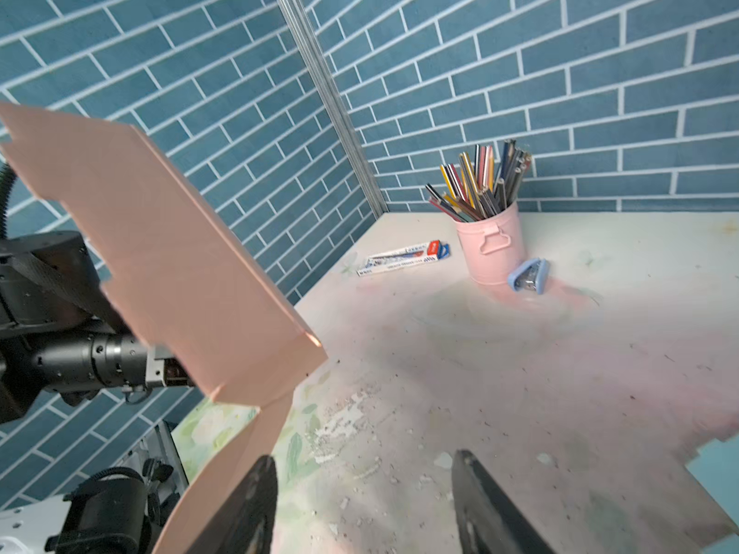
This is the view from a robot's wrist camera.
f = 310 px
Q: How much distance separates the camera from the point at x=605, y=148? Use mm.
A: The point at x=605, y=148 sits about 503 millimetres away.
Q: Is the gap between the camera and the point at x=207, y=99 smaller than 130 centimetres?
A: yes
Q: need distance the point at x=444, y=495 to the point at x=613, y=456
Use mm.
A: It's about 163 millimetres.
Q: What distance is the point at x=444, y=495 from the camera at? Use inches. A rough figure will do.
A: The point at x=444, y=495 sits about 13 inches away.
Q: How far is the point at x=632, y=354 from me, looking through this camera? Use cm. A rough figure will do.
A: 35 centimetres, roughly.
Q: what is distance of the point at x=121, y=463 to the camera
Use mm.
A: 587 millimetres from the camera.
